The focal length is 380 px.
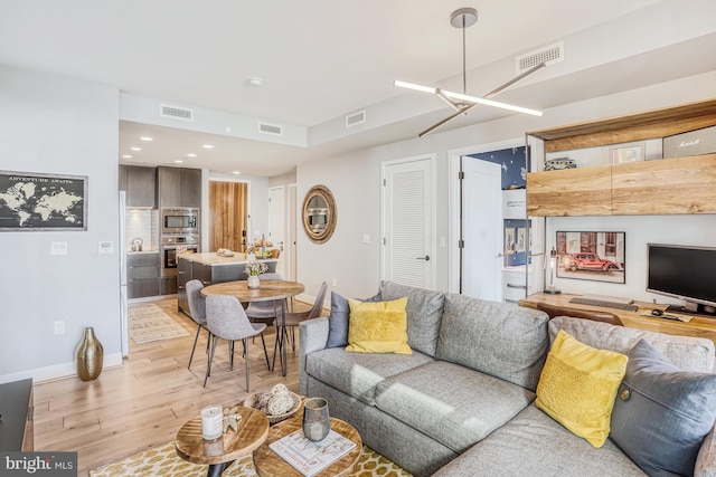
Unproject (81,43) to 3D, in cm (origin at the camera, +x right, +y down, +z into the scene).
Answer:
(-211, -149, 289)

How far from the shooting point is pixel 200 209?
7.51m

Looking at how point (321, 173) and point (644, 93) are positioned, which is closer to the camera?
point (644, 93)

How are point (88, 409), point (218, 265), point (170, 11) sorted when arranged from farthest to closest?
point (218, 265) → point (88, 409) → point (170, 11)

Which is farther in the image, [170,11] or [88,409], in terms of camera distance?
[88,409]

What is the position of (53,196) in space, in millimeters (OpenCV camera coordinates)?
(-2787, -389, 3469)

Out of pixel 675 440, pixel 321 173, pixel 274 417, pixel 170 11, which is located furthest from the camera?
pixel 321 173

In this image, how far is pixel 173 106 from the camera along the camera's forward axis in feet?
14.0

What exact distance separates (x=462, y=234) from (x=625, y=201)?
180cm

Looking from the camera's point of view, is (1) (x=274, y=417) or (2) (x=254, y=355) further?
(2) (x=254, y=355)

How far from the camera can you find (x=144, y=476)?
2121 millimetres

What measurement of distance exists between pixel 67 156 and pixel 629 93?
4946 mm

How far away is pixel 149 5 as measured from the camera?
7.89 ft

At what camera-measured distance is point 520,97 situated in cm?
329

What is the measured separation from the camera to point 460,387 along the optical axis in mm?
2156

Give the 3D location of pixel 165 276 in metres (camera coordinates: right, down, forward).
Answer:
(-3.60, 0.71, 7.08)

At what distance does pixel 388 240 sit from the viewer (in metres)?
5.23

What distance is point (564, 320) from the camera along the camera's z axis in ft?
7.16

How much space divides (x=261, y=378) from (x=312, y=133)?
331 cm

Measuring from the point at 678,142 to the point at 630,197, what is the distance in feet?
1.52

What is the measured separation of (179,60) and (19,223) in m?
2.03

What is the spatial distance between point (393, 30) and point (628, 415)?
2653mm

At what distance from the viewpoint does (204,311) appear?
3939mm
